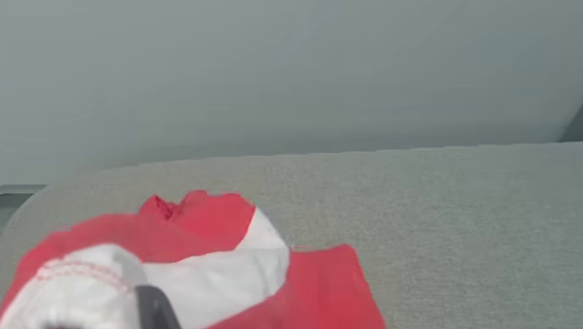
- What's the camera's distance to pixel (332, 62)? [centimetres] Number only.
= 68.1
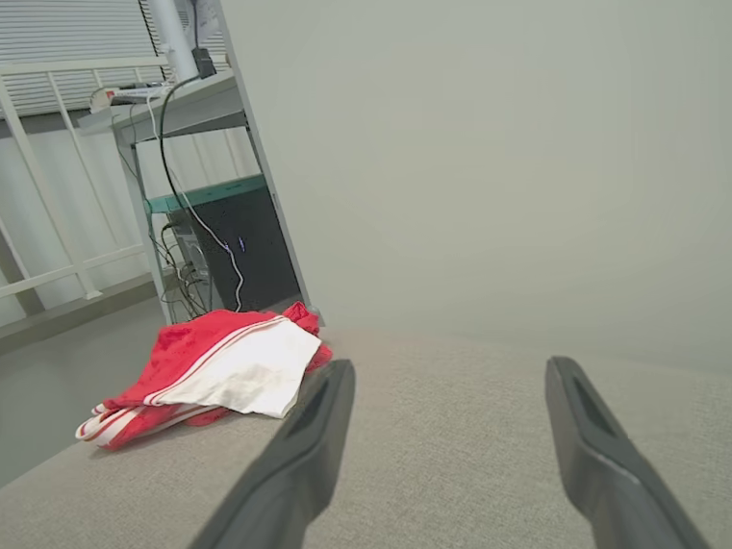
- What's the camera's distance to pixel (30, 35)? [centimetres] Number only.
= 255.0
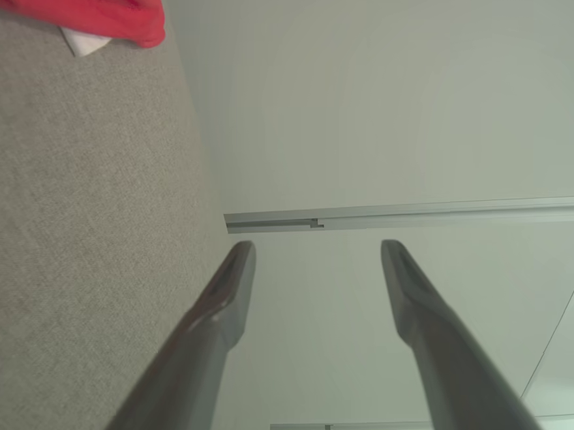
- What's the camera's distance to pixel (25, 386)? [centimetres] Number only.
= 14.9
